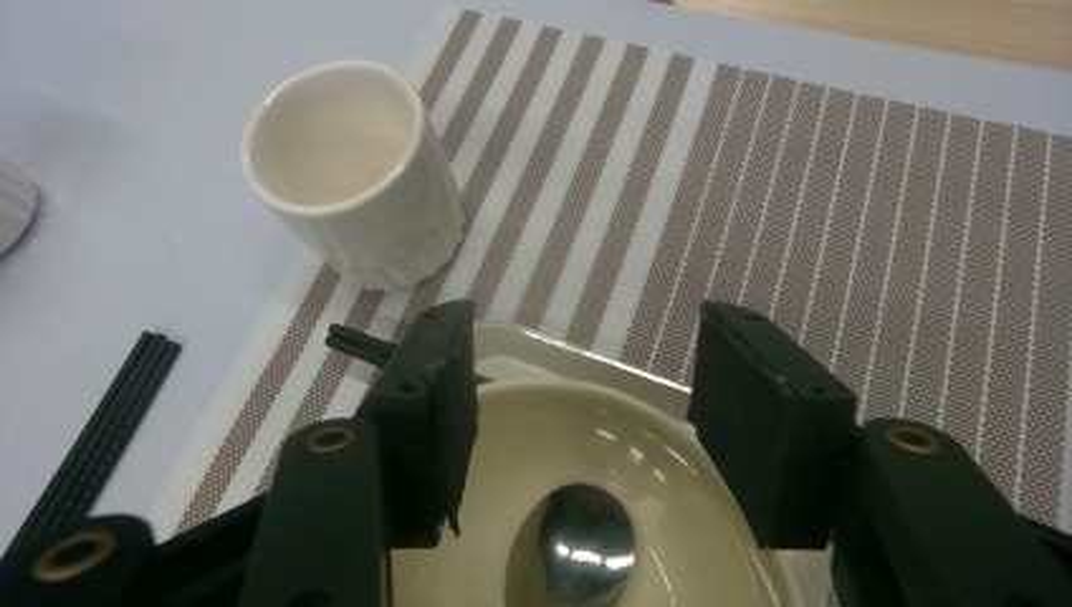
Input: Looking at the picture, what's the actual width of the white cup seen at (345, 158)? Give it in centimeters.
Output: ~5.9 cm
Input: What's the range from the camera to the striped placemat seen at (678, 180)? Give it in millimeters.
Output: ~240 mm
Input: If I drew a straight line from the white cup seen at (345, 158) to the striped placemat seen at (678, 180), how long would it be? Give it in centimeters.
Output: ~14.0 cm
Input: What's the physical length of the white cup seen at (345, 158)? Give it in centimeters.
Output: ~8.7 cm
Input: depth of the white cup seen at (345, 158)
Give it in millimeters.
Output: ~218 mm
